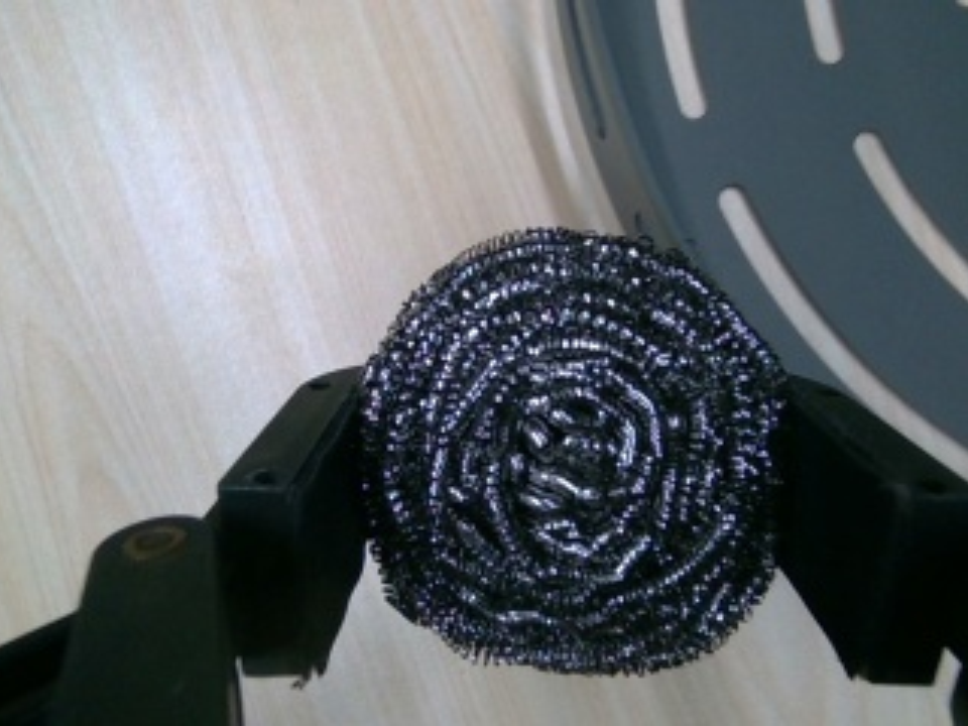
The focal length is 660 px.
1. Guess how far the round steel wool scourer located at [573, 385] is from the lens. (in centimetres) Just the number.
8.1
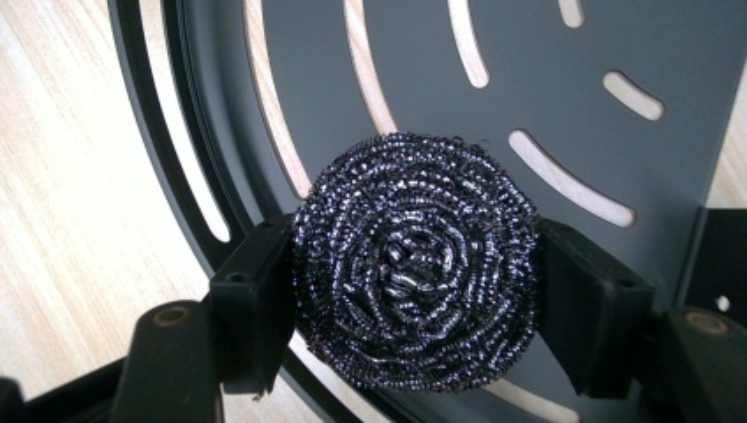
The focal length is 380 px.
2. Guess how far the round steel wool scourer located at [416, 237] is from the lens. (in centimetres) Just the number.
7.9
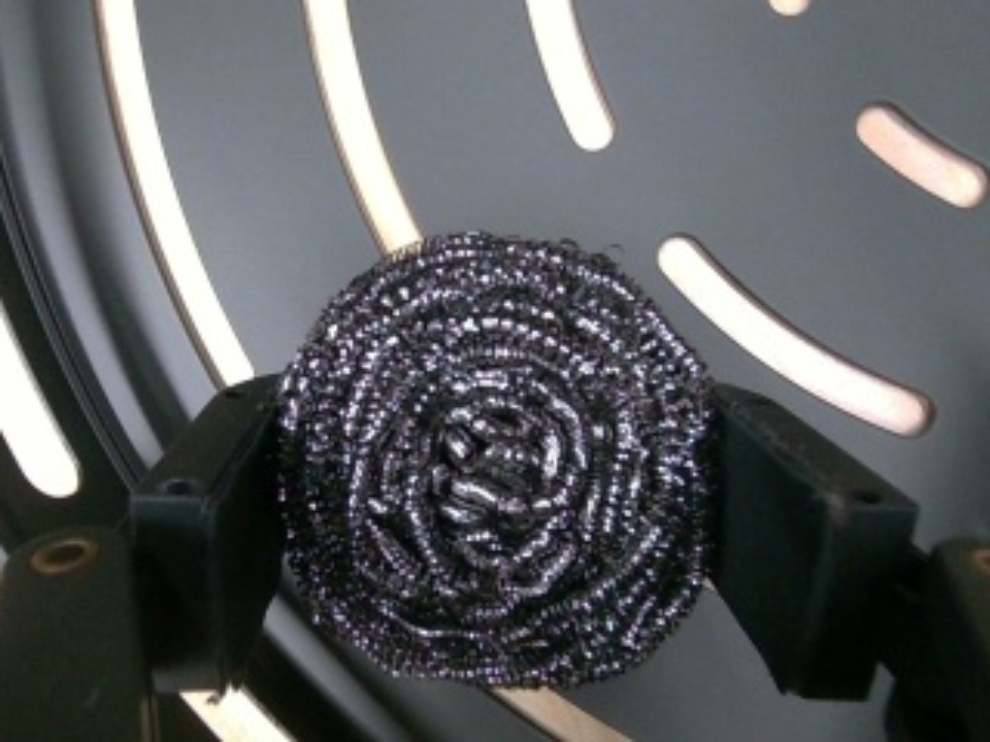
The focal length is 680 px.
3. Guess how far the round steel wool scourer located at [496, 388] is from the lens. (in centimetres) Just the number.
7.9
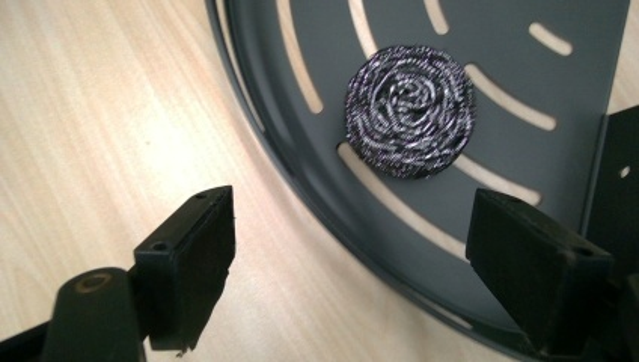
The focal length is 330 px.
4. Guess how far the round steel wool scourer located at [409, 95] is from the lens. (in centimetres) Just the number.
14.1
